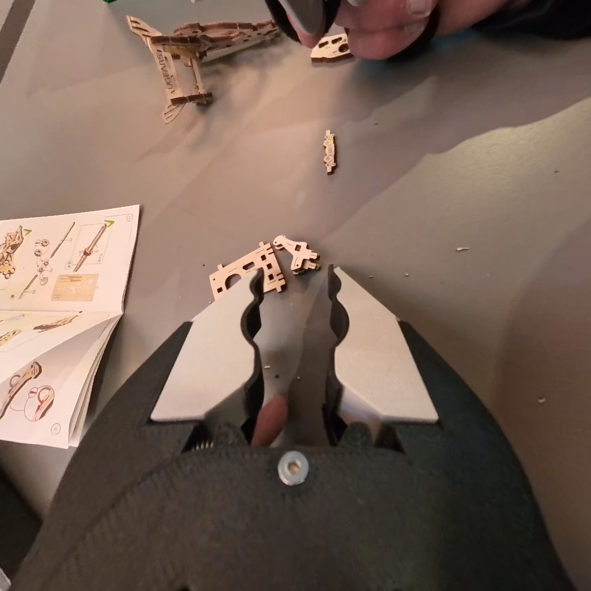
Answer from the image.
Input: Of the thin wooden strip at x=330, y=151 and the open instruction booklet at x=63, y=287, which one is farther from the camera?
A. the thin wooden strip
B. the open instruction booklet
Output: B
Input: Is the grey table at x=448, y=223 or the partly built wooden model at x=185, y=54 the nearer one?
A. the partly built wooden model
B. the grey table
Output: B
Input: how far between the thin wooden strip at x=330, y=151 and the open instruction booklet at x=63, y=287
A. 36.5 cm
B. 23.1 cm
C. 9.2 cm
D. 14.6 cm
Output: B
Input: How far away does the spot at pixel x=95, y=209 sit from the point where this was shot?
A. 15.3 cm
B. 30.4 cm
C. 21.5 cm
Output: C
Input: Tell me how far into the scene the spot at pixel x=24, y=397 sits, measured from the camera.
A. 8.8 cm
B. 29.9 cm
C. 4.7 cm
D. 16.2 cm
Output: D
Input: Distance of the spot at pixel x=166, y=301 from the lens?
A. 38.8 cm
B. 17.9 cm
Output: B
Input: Figure out whether the spot at pixel x=535, y=472 or the spot at pixel x=165, y=354 is nearer the camera.
A. the spot at pixel x=165, y=354
B. the spot at pixel x=535, y=472
Output: A
